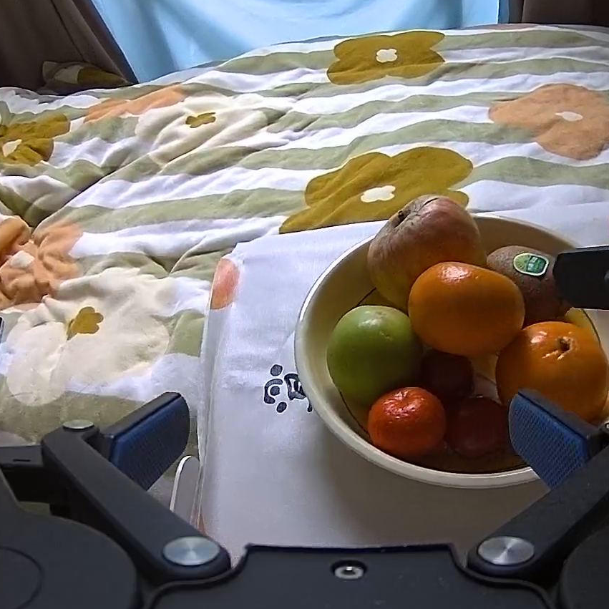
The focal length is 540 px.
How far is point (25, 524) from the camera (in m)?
0.06
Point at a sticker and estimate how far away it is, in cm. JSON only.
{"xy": [527, 262], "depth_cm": 30.3}
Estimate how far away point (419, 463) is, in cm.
24.7
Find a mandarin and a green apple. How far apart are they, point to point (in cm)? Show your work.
Mandarin: at (463, 308), depth ≈ 24.6 cm
Green apple: at (376, 350), depth ≈ 26.6 cm
Difference across the image ≈ 4.6 cm
Depth difference = 26.6 - 24.6 = 2.0 cm
Straight-line distance = √(difference across the image² + depth difference²) = √(4.6² + 2.0²) = 5.0 cm
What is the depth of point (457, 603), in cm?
5.3
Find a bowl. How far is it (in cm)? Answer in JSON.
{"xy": [343, 285], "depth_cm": 33.4}
